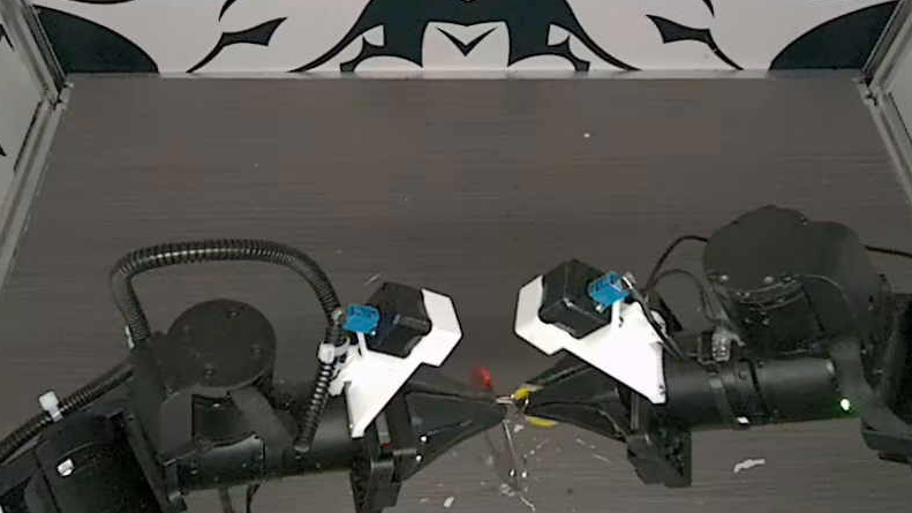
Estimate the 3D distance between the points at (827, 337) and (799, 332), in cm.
1.4
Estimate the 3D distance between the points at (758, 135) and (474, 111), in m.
0.391
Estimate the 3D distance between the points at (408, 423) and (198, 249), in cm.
19.4
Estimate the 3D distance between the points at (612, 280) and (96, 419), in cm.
29.4
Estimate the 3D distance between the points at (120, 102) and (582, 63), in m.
0.658
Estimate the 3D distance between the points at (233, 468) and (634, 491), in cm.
51.2
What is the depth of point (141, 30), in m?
1.212
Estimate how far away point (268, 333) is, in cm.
46.6
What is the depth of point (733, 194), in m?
1.126
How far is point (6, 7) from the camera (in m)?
1.151
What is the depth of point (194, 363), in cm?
44.3
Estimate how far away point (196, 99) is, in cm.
125.0
